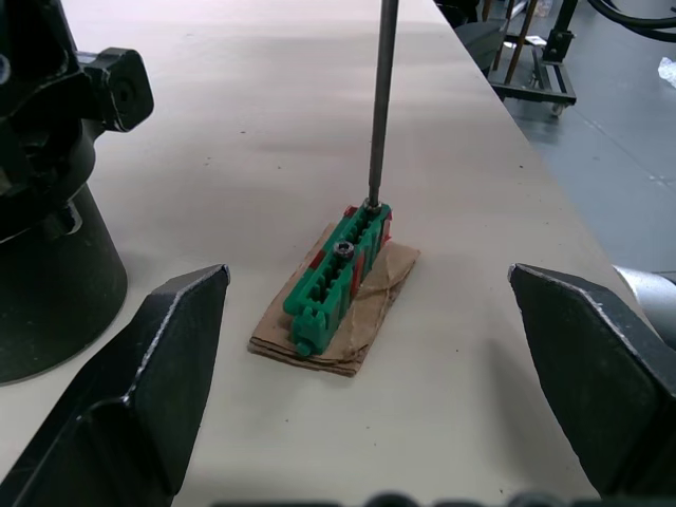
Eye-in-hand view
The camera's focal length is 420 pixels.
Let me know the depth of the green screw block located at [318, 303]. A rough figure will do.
10 centimeters
